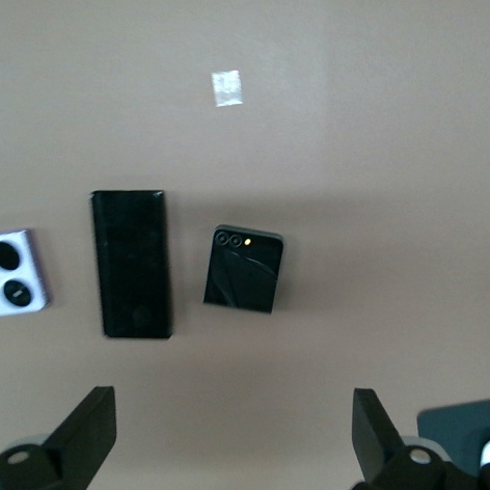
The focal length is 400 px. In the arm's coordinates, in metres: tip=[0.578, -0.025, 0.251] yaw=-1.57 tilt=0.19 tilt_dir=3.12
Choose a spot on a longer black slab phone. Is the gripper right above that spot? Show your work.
Longer black slab phone: pixel (129, 217)
Where the gripper would land: (251, 239)
Error right in the picture ≈ -0.119 m
Error up in the picture ≈ 0.025 m
Picture right, in the arm's axes = (cos(yaw), sin(yaw)) = (cos(-1.57), sin(-1.57)) = (0.001, -1.000)
Picture up, in the arm's axes = (-sin(yaw), cos(yaw)) = (1.000, 0.001)
Move = error right · picture right + error up · picture up = -0.119 · (0.001, -1.000) + 0.025 · (1.000, 0.001) = (0.025, 0.119) m
Goal = tip + move = (0.578, -0.025) + (0.025, 0.119) = (0.603, 0.094) m
Distance to move = √(0.025² + 0.119²) = 0.122 m
Lined up (within 0.02 m)? 0.122 ≥ 0.02, so no
